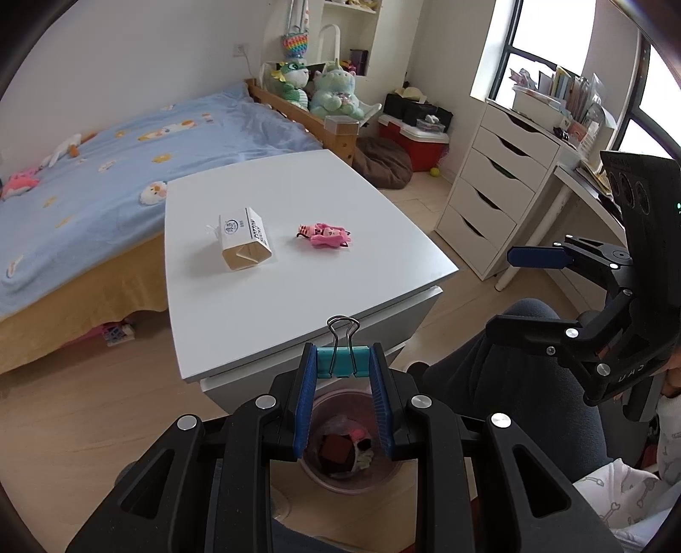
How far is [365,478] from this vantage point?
45.6cm

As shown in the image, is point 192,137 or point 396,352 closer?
point 396,352

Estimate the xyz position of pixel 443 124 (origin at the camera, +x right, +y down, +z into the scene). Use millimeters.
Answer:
(654, -1074, 1377)

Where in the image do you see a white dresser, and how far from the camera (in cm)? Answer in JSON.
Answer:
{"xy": [493, 179], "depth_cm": 81.4}

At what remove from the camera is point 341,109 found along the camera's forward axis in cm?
103.2

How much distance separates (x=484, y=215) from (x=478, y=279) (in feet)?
0.926

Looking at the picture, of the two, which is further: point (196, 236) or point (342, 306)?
point (196, 236)

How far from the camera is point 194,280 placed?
0.258 m

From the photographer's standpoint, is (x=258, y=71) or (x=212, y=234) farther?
(x=258, y=71)

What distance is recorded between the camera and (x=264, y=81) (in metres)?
0.956

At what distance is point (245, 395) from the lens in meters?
0.289

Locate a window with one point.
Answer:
[549,30]

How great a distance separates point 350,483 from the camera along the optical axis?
1.471ft

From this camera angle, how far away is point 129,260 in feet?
1.440

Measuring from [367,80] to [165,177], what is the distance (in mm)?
1439

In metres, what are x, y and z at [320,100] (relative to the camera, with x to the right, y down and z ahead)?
(-0.111, -0.911, 1.027)

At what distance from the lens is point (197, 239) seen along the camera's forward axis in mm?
297

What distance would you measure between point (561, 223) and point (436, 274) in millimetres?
1228

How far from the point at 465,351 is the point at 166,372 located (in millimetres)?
771
